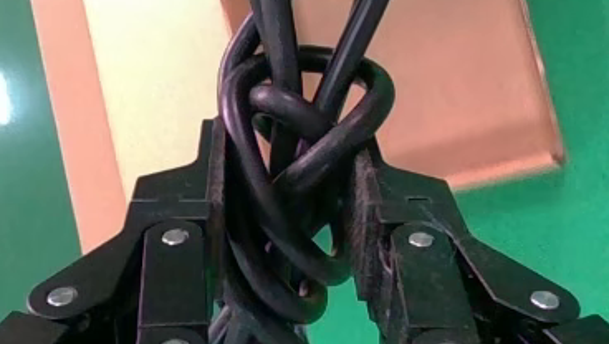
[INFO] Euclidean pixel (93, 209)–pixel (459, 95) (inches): 11.4
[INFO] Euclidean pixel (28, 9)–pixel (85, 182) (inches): 6.0
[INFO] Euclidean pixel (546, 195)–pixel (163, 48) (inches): 10.7
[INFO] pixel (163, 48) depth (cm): 50.0
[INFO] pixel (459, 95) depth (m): 0.459
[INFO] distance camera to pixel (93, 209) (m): 0.555
